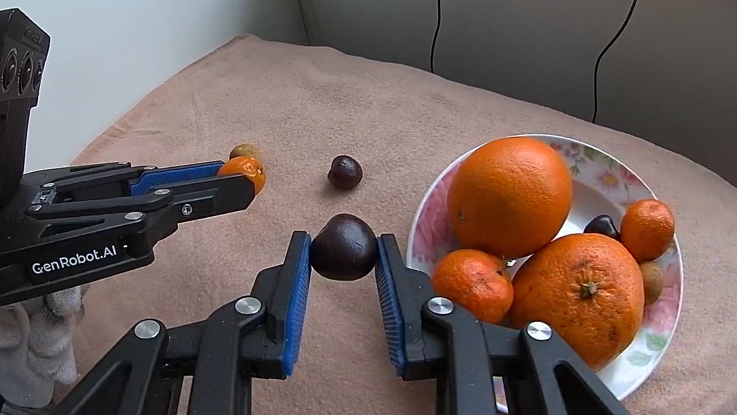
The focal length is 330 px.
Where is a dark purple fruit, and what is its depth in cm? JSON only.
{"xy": [342, 246], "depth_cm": 11.1}
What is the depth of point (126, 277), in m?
0.209
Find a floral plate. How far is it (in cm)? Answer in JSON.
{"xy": [601, 195], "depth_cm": 17.1}
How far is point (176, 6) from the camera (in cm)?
37.6
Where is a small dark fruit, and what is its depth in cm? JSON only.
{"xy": [602, 223], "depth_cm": 15.1}
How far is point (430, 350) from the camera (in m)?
0.067
